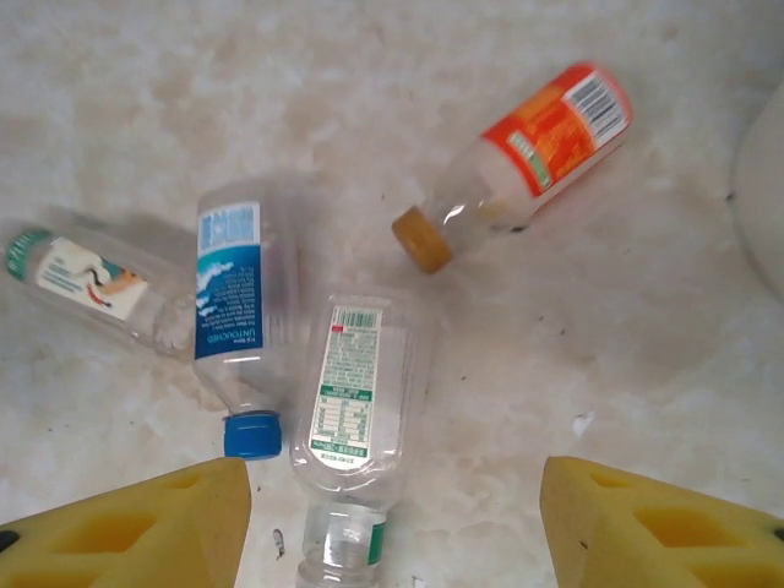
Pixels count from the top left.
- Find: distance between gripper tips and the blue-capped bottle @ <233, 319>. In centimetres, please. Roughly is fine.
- 19 cm.
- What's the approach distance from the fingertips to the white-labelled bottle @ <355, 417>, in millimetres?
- 111 mm.
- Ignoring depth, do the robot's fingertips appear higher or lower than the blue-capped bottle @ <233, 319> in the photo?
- Lower.
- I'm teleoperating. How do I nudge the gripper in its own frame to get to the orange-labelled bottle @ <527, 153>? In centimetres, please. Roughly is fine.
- 8 cm right, 3 cm up and 21 cm forward.
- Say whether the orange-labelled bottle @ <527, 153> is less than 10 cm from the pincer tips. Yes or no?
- No.
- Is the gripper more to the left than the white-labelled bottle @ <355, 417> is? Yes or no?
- No.
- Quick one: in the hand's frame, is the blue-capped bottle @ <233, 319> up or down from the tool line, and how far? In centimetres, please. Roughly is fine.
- 5 cm down.
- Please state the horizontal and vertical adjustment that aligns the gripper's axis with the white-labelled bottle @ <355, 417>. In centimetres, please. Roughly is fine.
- 2 cm left and 8 cm down.
